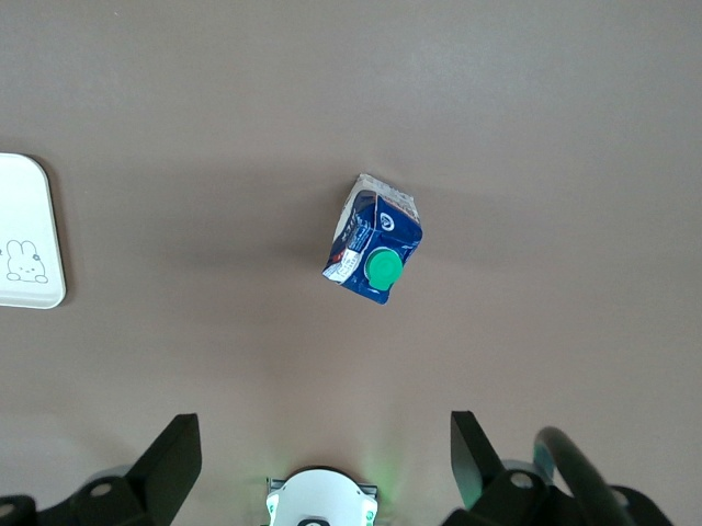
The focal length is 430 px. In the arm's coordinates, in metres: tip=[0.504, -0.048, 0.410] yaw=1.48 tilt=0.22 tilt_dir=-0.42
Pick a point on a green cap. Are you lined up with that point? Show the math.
Green cap: pixel (384, 265)
Going straight down, the gripper lands at: (356, 255)
Error right in the image ≈ 0.024 m
Error up in the image ≈ -0.010 m
Image right, in the arm's axes = (cos(yaw), sin(yaw)) = (cos(1.48), sin(1.48)) = (0.091, 0.996)
Image up, in the arm's axes = (-sin(yaw), cos(yaw)) = (-0.996, 0.091)
Move = error right × image right + error up × image up = 0.024 × (0.091, 0.996) + (-0.010) × (-0.996, 0.091) = (0.012, 0.023) m
Goal = tip + move = (0.504, -0.048) + (0.012, 0.023) = (0.516, -0.025) m
Length of the move = √(0.012² + 0.023²) = 0.026 m
Lined up (within 0.02 m)? 0.026 ≥ 0.02, so no
